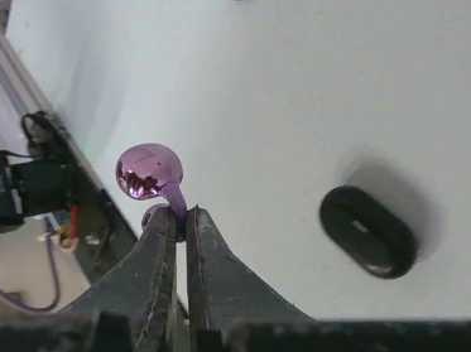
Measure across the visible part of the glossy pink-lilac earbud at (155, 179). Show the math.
True size ≈ 1.5 cm
Opposite edges: (146, 200), (170, 150)
Size in the image = sqrt((170 - 146)^2 + (200 - 150)^2) = 55 px
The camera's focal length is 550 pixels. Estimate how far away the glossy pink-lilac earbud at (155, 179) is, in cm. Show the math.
Distance from the camera = focal length * true size / size in the image = 550 * 1.5 / 55 = 15.0 cm
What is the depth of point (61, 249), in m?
0.676
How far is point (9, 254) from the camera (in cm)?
84.1
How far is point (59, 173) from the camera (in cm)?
61.8
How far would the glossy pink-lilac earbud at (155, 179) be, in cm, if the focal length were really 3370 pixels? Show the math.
Distance from the camera = focal length * true size / size in the image = 3370 * 1.5 / 55 = 91.9 cm
